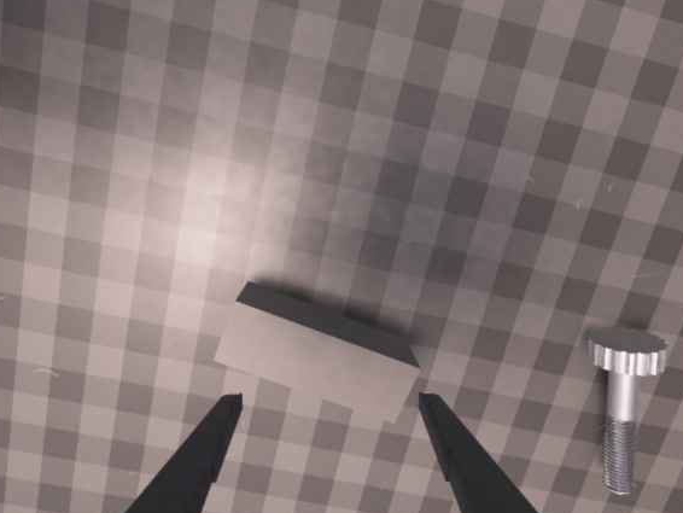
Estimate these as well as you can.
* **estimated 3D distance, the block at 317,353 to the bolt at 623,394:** 182mm.
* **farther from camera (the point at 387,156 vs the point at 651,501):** The point at 651,501.
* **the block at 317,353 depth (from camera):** 219mm.
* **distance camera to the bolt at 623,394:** 248mm.
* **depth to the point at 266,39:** 222mm.
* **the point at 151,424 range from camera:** 265mm.
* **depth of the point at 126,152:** 230mm.
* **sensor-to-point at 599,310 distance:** 264mm.
